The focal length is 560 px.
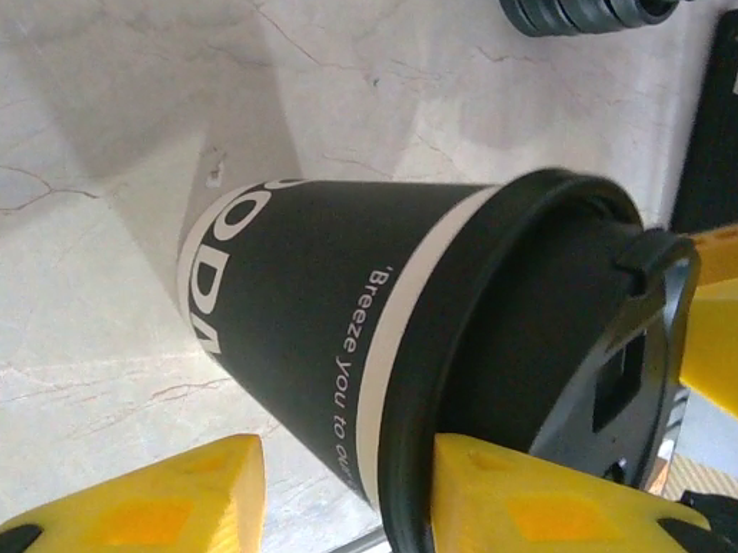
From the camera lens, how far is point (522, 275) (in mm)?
94

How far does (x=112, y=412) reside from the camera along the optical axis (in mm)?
167

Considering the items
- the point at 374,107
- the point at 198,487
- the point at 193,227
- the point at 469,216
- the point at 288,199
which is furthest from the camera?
the point at 374,107

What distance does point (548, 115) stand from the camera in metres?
0.307

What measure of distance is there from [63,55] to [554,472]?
0.141m

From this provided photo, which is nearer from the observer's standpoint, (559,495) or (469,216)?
(559,495)

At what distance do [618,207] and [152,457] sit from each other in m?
0.156

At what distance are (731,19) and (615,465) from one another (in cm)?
48.4

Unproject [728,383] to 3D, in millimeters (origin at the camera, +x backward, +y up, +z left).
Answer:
(-134, -25, -83)

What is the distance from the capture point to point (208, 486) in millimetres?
72

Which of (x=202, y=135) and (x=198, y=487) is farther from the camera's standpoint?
(x=202, y=135)

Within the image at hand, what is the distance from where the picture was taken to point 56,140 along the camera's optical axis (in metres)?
0.137

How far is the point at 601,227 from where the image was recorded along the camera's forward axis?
100 mm

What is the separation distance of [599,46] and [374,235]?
290 mm

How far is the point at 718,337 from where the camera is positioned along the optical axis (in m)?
0.135

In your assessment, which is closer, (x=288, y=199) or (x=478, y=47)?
(x=288, y=199)

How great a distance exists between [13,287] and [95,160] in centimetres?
3.9

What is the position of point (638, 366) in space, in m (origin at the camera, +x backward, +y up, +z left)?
(-0.110, -0.017, -0.051)

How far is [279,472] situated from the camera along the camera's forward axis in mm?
225

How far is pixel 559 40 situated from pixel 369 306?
0.849 ft

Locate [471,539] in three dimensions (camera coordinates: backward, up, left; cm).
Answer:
(-6.7, -3.1, -1.2)

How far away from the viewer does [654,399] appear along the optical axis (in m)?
0.121

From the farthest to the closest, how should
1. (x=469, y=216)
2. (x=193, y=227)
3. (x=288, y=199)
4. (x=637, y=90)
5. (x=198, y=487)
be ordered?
(x=637, y=90), (x=193, y=227), (x=288, y=199), (x=469, y=216), (x=198, y=487)
